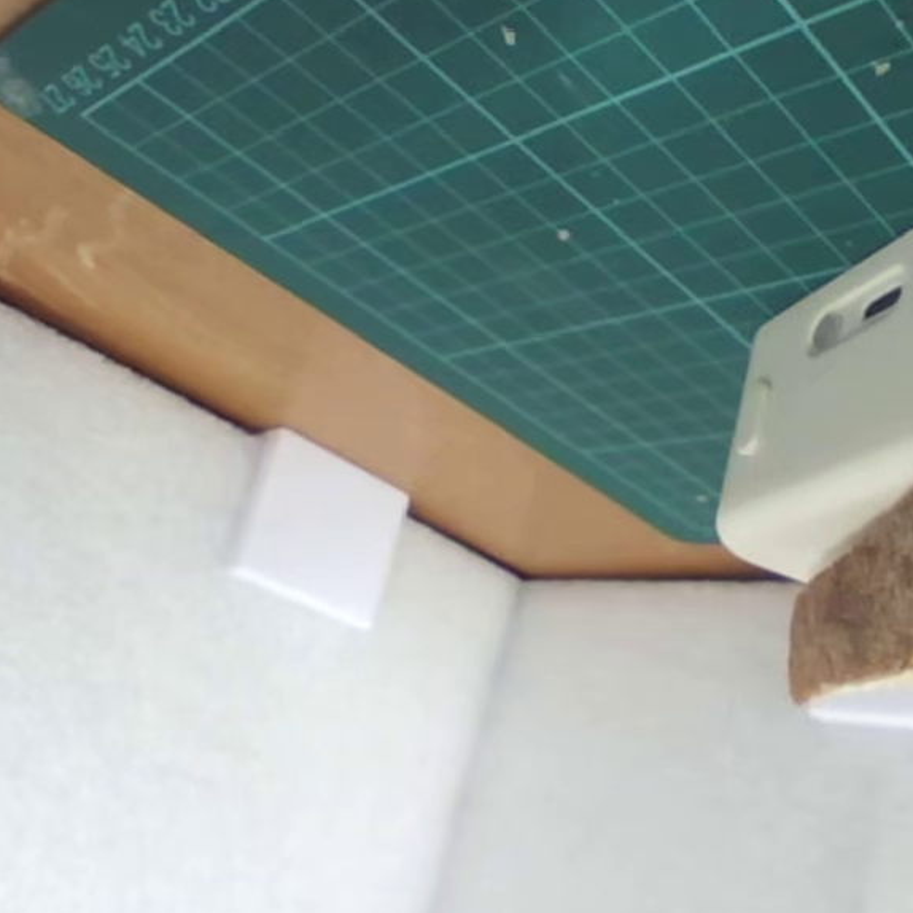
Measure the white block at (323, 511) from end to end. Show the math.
Actual size ≈ 6.6 cm
Edge pixels: (295, 601), (341, 458)
Size in the image = √((341 - 295)² + (601 - 458)²) = 150 px
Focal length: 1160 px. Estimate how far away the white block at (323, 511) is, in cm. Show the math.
Distance from the camera = focal length · actual size / size in the image = 1160 · 6.6 / 150 = 51.0 cm
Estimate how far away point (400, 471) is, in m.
0.506
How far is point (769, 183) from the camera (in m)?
0.259
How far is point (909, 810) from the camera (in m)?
0.421
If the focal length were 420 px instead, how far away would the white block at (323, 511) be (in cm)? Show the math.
Distance from the camera = focal length · actual size / size in the image = 420 · 6.6 / 150 = 18.5 cm
